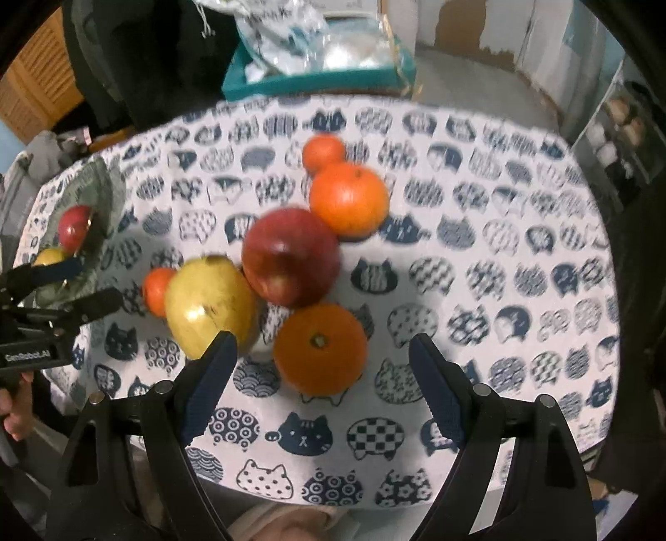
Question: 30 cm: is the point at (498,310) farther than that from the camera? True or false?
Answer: False.

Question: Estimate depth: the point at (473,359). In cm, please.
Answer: ~17.7 cm.

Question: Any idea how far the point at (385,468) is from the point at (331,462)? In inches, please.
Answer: ~1.6 in.

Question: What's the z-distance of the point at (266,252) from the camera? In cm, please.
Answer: ~16.0 cm.

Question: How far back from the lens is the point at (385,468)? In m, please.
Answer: ~0.139 m.

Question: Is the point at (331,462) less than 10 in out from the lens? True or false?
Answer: True.

